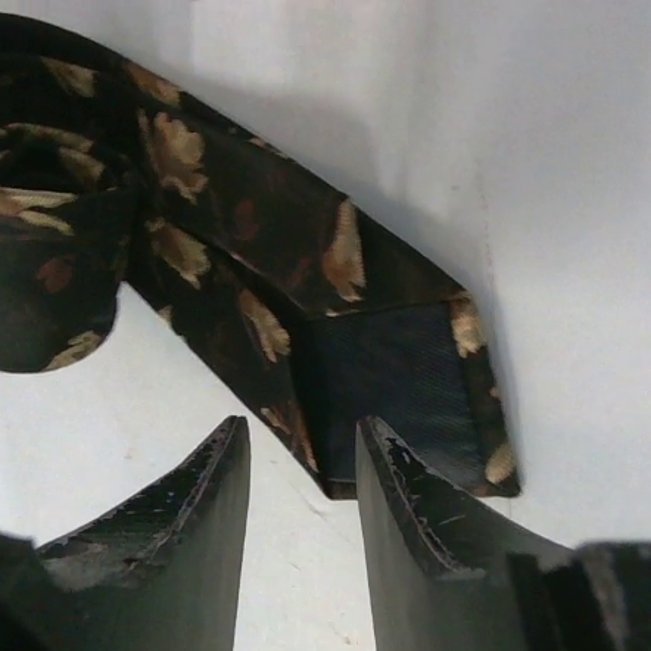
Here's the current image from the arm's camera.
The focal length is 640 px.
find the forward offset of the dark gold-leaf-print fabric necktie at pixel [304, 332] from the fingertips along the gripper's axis 4.1cm
